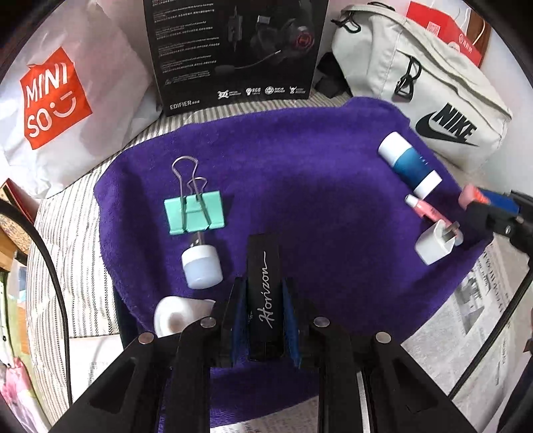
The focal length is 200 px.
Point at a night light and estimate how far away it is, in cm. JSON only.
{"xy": [201, 266], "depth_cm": 11.4}
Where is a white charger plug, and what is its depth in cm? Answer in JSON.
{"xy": [436, 244], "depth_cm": 12.4}
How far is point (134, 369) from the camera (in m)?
0.050
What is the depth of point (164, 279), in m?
0.124
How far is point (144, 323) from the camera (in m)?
0.094
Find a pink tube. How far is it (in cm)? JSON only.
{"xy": [425, 209], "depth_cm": 15.5}
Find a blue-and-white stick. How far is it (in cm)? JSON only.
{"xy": [409, 165], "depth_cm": 16.0}
